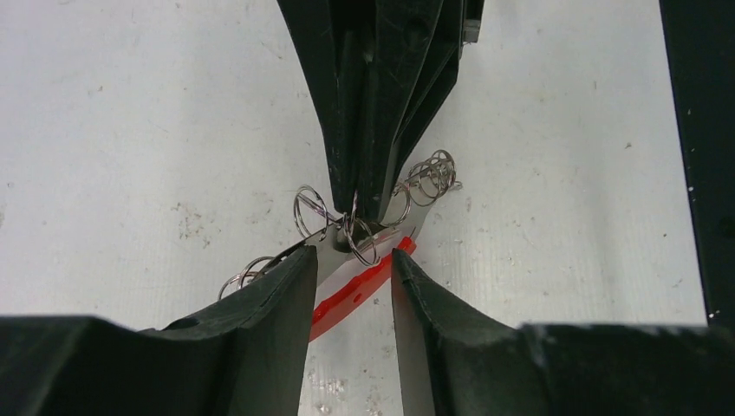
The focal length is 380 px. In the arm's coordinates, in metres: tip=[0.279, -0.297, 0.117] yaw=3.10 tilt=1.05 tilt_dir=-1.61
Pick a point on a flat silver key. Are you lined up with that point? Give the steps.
Flat silver key: at (328, 253)
Where the gripper would land if it went straight down: (354, 257)
Gap right in the image: about -0.012 m
Gap up in the image: about 0.001 m
Image right, in the arm's axes = (cos(yaw), sin(yaw)) = (cos(3.10), sin(3.10)) = (-0.999, 0.042)
Image up, in the arm's axes = (-sin(yaw), cos(yaw)) = (-0.042, -0.999)
Move = gap right * image right + gap up * image up = -0.012 * (-0.999, 0.042) + 0.001 * (-0.042, -0.999) = (0.012, -0.002) m
New position = tip + move = (0.279, -0.297) + (0.012, -0.002) = (0.291, -0.299) m
Length of the move = sqrt(0.012^2 + (-0.002)^2) = 0.012 m
Lined up (within 0.02 m)? 0.012 < 0.02, so yes
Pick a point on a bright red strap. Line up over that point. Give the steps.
Bright red strap: at (351, 293)
Where the gripper would land if it went straight down: (354, 257)
Gap right in the image: about -0.003 m
Gap up in the image: about -0.018 m
Image right, in the arm's axes = (cos(yaw), sin(yaw)) = (cos(3.10), sin(3.10)) = (-0.999, 0.042)
Image up, in the arm's axes = (-sin(yaw), cos(yaw)) = (-0.042, -0.999)
Move = gap right * image right + gap up * image up = -0.003 * (-0.999, 0.042) + (-0.018) * (-0.042, -0.999) = (0.004, 0.018) m
New position = tip + move = (0.279, -0.297) + (0.004, 0.018) = (0.283, -0.279) m
Length of the move = sqrt(0.004^2 + 0.018^2) = 0.018 m
Lined up before moving (within 0.02 m)? 0.018 < 0.02, so yes
